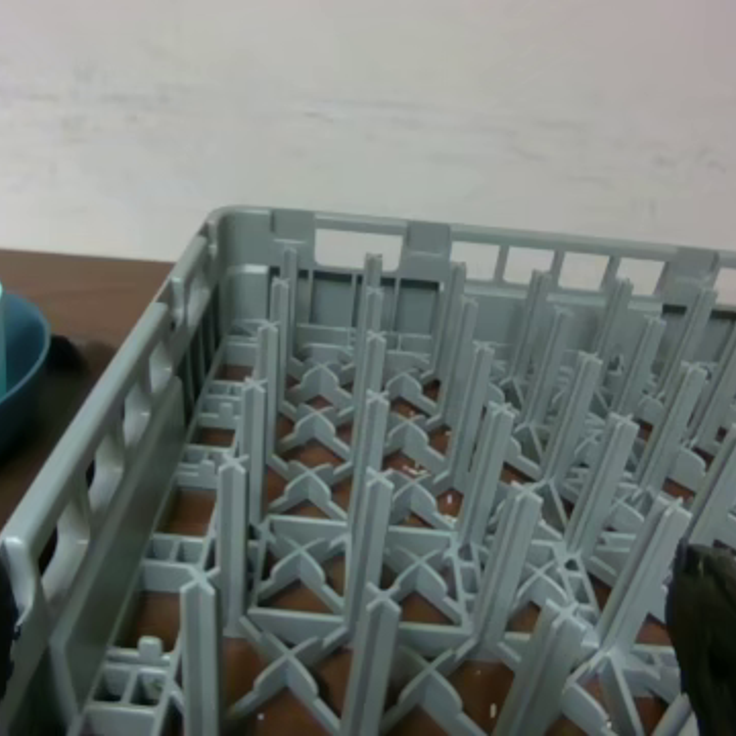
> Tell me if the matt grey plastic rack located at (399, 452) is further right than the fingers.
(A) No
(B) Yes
(B) Yes
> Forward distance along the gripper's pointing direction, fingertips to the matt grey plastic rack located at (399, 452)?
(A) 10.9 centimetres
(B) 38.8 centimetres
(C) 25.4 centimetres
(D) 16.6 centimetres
(C) 25.4 centimetres
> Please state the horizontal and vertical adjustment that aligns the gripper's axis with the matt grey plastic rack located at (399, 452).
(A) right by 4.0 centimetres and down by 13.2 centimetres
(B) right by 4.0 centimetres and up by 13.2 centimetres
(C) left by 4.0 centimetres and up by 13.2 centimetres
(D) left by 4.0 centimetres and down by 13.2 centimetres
(A) right by 4.0 centimetres and down by 13.2 centimetres
